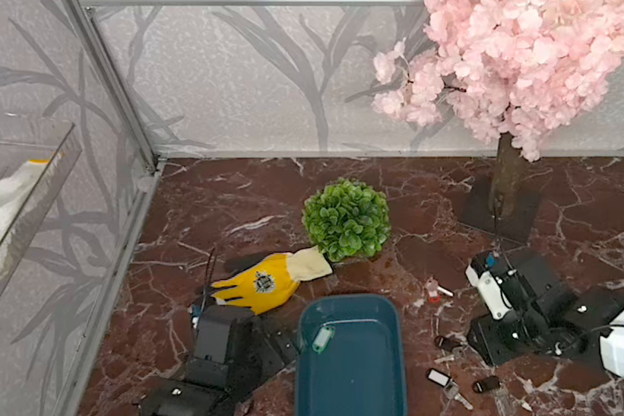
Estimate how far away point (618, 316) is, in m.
0.584
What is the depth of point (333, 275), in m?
1.037
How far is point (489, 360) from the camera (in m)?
0.745
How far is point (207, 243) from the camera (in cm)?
108.9
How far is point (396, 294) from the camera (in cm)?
101.0
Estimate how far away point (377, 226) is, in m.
0.965
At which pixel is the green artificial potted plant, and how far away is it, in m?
(347, 218), 0.955 m
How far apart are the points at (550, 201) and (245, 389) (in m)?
0.721
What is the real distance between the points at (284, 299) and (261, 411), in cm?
19.7
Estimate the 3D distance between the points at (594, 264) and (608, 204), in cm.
16.7
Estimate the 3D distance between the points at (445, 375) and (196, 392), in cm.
43.6
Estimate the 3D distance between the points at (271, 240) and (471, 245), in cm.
39.0
